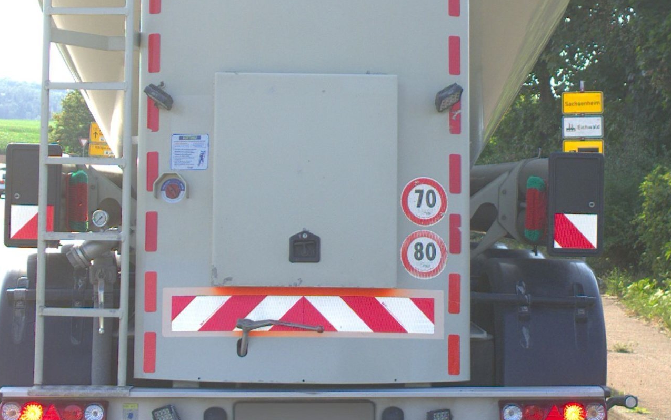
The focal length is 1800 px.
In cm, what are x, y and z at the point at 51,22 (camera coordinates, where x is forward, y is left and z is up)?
(772, 122, 80)

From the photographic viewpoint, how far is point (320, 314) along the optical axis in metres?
7.07

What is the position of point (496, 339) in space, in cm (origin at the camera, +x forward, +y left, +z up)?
(827, -74, -59)

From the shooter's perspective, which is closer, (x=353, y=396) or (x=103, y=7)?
(x=103, y=7)

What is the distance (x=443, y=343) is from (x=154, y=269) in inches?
47.1

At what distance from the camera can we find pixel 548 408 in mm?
7085

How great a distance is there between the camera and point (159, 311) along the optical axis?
23.4ft

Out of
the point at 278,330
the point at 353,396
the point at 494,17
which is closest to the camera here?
the point at 278,330

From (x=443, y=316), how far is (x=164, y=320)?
1.11 m

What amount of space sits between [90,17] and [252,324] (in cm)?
169

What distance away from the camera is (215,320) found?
7.10m

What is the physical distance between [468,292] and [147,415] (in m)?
1.36

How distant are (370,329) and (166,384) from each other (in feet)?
2.76

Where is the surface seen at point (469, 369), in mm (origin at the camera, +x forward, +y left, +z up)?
(7139, -531, -624)

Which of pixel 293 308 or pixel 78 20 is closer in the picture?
pixel 293 308

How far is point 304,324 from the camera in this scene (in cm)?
704

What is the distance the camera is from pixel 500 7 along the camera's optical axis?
7726 mm

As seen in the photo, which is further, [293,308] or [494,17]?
[494,17]

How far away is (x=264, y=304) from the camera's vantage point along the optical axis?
7119 millimetres

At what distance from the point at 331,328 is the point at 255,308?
31 centimetres

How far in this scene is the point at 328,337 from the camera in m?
7.06

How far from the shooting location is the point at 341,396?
9118mm

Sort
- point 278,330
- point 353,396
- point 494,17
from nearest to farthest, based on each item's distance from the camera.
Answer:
point 278,330, point 494,17, point 353,396
